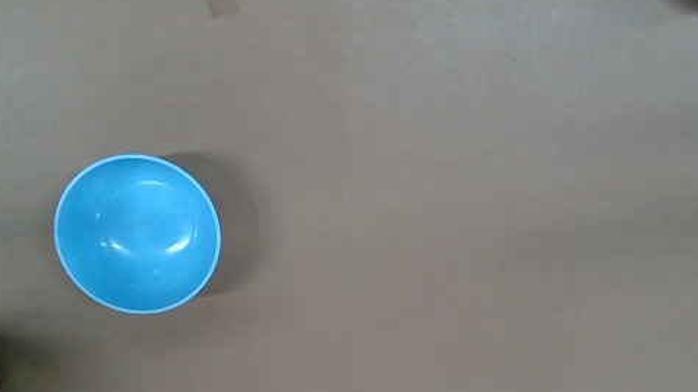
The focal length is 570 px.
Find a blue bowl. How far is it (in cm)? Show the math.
Pixel: (136, 224)
Endpoints: (54, 234), (220, 234)
Apparent size = 220 - 54 = 166 px
Actual size ≈ 13.3 cm
Depth = focal length · actual size / apparent size = 570 · 13.3 / 166 = 45.7 cm
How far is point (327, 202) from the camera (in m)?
0.520
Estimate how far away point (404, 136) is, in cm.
51.0
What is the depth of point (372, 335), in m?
0.554
